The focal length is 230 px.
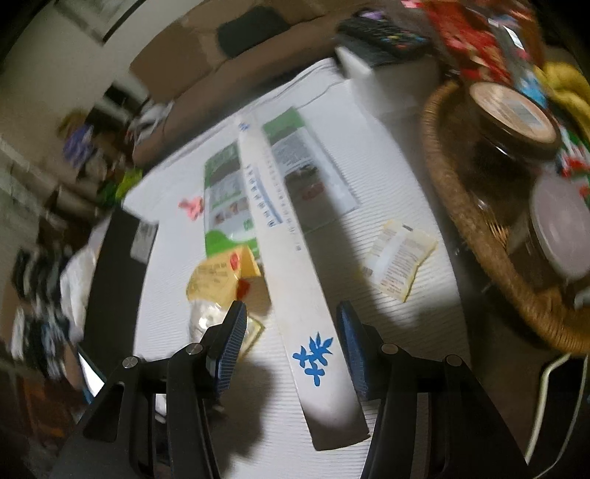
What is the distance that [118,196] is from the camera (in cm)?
126.4

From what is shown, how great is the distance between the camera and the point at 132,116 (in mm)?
1057

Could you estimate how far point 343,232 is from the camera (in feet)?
0.799

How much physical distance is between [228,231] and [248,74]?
0.839 meters

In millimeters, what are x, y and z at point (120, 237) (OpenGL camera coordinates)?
(-339, 15, -363)

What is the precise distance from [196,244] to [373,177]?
0.289m

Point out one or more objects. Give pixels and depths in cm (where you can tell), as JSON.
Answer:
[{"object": "small sachet", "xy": [400, 258], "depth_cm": 20.2}, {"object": "white box", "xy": [295, 258]}, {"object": "wicker basket", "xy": [461, 206], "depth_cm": 12.1}, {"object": "bag", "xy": [218, 291]}]

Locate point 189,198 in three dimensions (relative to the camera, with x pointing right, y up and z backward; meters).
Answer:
(-0.208, 0.096, -0.430)

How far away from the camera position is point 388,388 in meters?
0.055

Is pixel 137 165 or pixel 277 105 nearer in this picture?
pixel 277 105

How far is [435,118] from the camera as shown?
16.2 centimetres

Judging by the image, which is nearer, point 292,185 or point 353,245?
point 353,245

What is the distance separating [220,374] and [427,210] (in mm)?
232

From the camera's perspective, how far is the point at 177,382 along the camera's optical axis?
0.056m

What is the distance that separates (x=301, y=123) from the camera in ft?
1.168

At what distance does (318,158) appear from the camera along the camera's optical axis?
11.91 inches

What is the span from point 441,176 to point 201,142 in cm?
55.3

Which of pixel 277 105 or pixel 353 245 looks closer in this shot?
pixel 353 245
